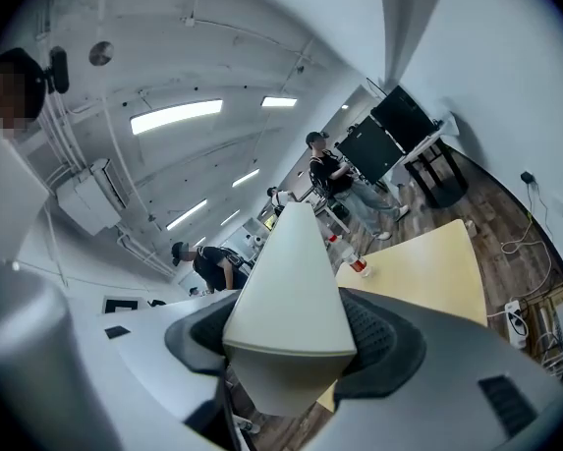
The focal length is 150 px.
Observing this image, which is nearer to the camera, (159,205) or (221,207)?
(159,205)

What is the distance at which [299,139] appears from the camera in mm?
4246

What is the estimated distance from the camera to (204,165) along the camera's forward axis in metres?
3.499

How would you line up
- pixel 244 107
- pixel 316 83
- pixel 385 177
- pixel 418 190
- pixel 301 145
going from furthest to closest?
pixel 301 145 → pixel 316 83 → pixel 244 107 → pixel 418 190 → pixel 385 177

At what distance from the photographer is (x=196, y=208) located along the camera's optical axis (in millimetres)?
3307

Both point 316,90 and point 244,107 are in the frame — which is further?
point 316,90

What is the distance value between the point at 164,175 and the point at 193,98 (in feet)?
5.703

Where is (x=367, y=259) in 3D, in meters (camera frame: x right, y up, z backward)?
(0.391, -0.163, -0.608)

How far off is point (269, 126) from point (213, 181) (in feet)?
7.974

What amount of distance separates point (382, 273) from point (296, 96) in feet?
14.692

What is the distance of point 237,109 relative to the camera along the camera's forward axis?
8.271 feet

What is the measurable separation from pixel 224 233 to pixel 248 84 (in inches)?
194.59

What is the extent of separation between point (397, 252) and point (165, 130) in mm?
3056

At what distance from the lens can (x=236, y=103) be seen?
2.359 meters

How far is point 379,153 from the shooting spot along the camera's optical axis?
3.297 ft

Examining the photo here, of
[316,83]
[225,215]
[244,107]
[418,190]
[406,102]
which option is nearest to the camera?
[406,102]

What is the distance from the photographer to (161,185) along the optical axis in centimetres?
277.8

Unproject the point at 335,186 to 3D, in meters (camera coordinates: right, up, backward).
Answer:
(0.624, 0.454, -1.611)

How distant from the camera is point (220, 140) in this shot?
2.980 m

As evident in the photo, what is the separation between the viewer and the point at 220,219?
574.5 centimetres

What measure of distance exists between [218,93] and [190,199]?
3191 mm

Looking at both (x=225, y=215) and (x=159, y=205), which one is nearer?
(x=159, y=205)

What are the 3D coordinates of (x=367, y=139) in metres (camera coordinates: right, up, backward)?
(0.713, 0.717, -0.998)
